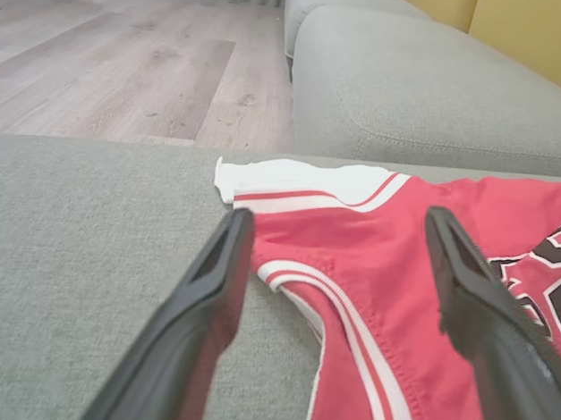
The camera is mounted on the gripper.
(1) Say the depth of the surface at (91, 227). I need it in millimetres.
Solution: Roughly 270 millimetres from the viewpoint.
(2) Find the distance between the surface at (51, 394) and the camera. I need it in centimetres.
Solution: The camera is 18.1 centimetres from the surface at (51, 394).
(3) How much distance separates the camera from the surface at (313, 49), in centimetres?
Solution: Estimated at 101.9 centimetres.
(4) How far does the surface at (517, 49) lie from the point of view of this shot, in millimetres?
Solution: The depth is 1153 millimetres.
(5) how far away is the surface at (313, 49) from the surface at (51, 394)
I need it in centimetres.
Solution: Straight line: 96.6 centimetres.
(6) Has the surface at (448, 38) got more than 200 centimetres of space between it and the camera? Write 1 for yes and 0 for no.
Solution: 0
